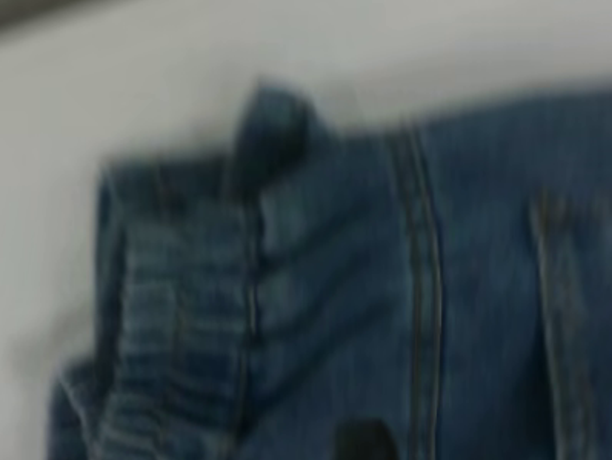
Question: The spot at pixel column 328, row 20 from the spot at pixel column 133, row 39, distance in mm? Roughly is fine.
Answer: 80 mm.

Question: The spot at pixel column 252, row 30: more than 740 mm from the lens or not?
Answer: Nope.

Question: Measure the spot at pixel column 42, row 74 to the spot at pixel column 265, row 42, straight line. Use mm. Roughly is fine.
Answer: 93 mm.

